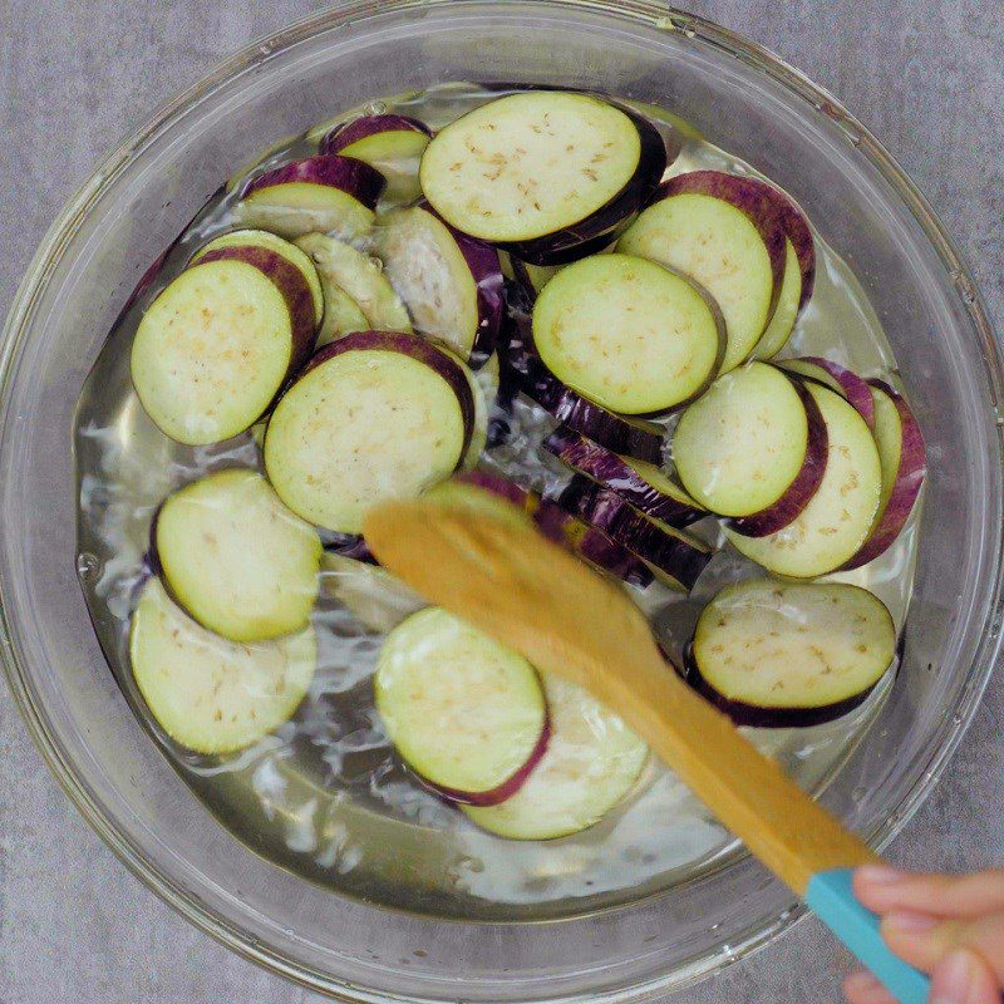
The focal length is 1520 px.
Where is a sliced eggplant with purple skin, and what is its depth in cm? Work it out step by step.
Location: (542, 172)
Endpoints: (422, 180), (665, 165)
Apparent span = √((665 - 422)² + (180 - 165)²) = 243 px
Actual span ≈ 7.4 cm
Distance from the camera = focal length · actual span / apparent span = 1520 · 7.4 / 243 = 46.3 cm
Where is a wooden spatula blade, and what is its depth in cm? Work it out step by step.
Location: (609, 668)
Endpoints: (394, 502), (857, 864)
Apparent span = √((857 - 394)² + (864 - 502)²) = 588 px
Actual span ≈ 16.5 cm
Distance from the camera = focal length · actual span / apparent span = 1520 · 16.5 / 588 = 42.7 cm
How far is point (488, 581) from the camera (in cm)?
42.8
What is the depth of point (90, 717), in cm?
50.7
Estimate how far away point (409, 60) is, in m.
0.506
